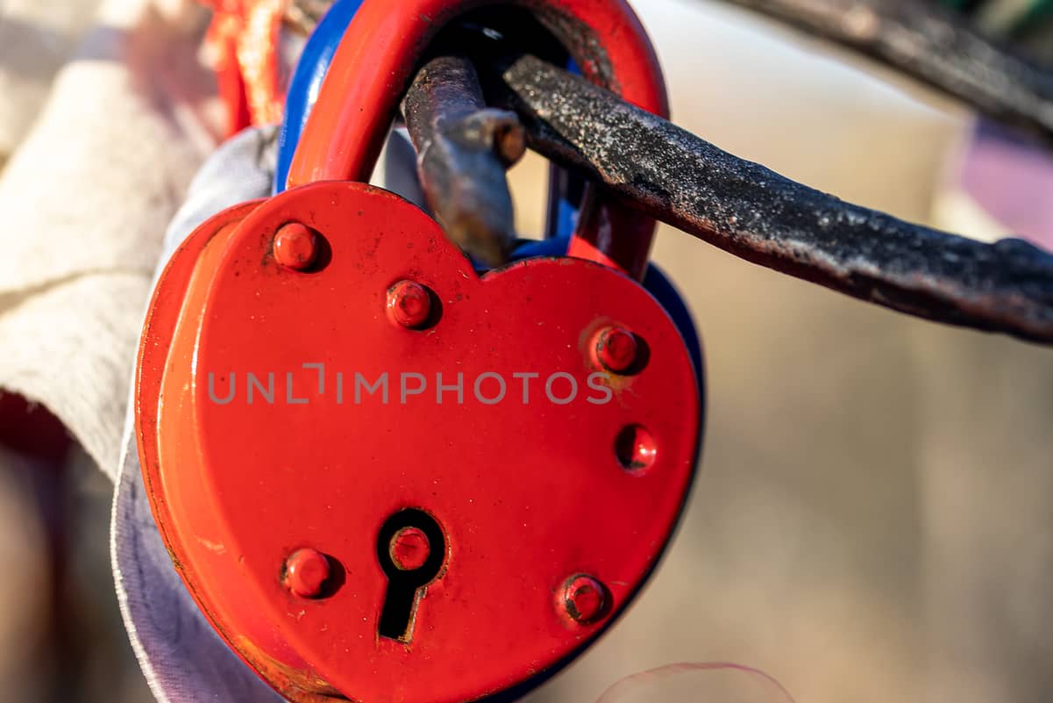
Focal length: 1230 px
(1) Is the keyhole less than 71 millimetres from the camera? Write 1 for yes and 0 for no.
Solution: 0
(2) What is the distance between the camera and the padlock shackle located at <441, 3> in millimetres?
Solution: 137
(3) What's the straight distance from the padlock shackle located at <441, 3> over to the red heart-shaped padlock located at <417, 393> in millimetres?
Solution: 44
